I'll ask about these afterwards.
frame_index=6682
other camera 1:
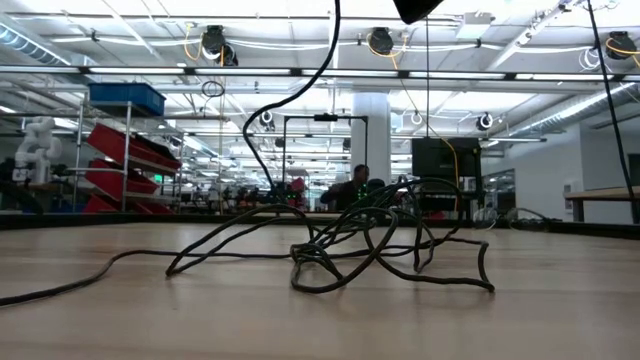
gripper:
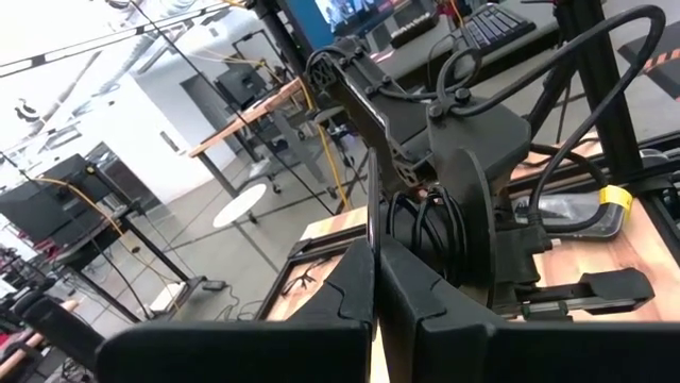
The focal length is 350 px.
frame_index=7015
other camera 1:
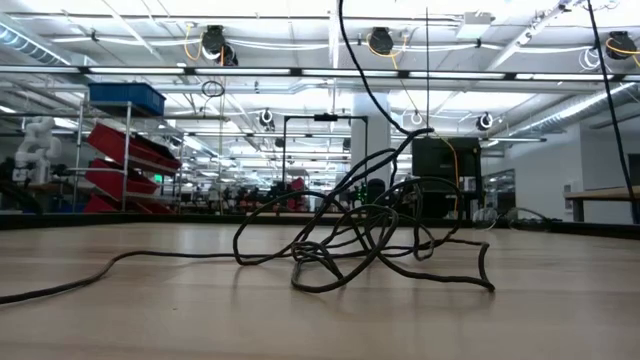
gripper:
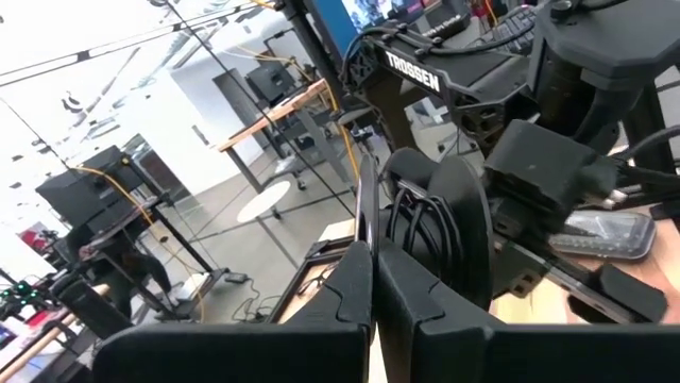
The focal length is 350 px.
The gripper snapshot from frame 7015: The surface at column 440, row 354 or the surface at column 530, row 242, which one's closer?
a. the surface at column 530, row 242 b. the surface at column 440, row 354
b
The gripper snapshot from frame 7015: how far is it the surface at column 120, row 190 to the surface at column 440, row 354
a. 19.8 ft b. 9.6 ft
b
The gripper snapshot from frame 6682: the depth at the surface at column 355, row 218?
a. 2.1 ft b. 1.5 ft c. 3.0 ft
c
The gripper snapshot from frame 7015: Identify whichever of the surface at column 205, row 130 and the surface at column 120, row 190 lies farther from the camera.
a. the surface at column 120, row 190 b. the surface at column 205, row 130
b
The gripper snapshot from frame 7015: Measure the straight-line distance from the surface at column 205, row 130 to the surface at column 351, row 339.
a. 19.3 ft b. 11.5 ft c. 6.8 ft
a
